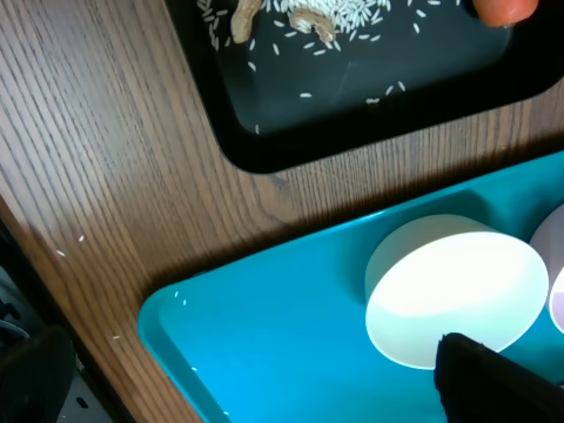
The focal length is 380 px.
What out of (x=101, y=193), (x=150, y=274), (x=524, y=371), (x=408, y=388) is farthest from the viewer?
(x=408, y=388)

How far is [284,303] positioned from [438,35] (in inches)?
8.51

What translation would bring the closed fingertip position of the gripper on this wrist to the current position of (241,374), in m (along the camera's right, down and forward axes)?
(-0.031, 0.117, 0.257)

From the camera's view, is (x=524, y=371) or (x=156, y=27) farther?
(x=156, y=27)

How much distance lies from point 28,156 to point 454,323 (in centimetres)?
33.0

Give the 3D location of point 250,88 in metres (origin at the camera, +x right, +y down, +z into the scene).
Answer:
(-0.019, -0.073, 0.226)

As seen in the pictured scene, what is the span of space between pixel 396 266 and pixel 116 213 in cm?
19.4

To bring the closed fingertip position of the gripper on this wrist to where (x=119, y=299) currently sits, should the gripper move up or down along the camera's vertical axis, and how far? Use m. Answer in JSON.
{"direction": "down", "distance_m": 0.037}

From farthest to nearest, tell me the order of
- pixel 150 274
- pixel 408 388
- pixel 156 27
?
1. pixel 408 388
2. pixel 150 274
3. pixel 156 27

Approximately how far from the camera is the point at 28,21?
20.1 centimetres

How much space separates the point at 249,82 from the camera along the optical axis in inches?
8.84

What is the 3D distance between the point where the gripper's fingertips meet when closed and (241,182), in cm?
17.5

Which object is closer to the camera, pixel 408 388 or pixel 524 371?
pixel 524 371

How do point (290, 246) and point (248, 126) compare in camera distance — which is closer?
point (248, 126)

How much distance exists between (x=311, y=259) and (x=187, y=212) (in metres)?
0.100

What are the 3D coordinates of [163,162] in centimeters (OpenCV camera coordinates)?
(-7.9, -3.2, 24.8)

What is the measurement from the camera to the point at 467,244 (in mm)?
285

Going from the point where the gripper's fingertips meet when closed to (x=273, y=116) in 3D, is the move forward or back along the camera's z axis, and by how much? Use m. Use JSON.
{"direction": "forward", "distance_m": 0.141}

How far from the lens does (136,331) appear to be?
31.9 centimetres

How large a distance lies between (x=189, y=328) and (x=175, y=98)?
191mm

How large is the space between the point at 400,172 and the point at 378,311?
0.330ft

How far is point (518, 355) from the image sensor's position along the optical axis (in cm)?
36.5

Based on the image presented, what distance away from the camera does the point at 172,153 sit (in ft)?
0.806

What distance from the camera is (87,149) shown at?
0.783ft

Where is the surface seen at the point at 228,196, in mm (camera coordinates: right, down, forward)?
(-38, -10, 265)

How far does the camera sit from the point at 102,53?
0.698 ft

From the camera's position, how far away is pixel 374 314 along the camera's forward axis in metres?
0.274
